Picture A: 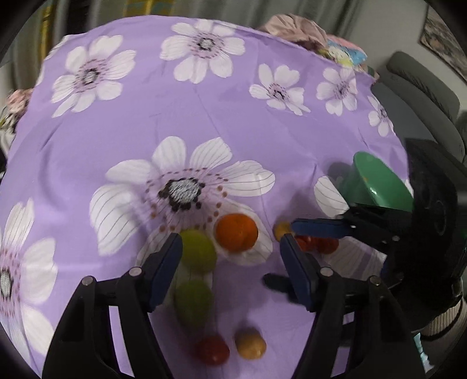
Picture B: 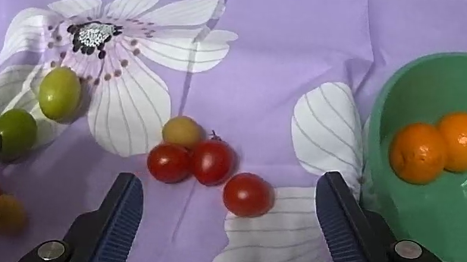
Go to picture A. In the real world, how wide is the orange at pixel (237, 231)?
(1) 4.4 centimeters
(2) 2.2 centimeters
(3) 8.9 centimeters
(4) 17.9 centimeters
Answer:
1
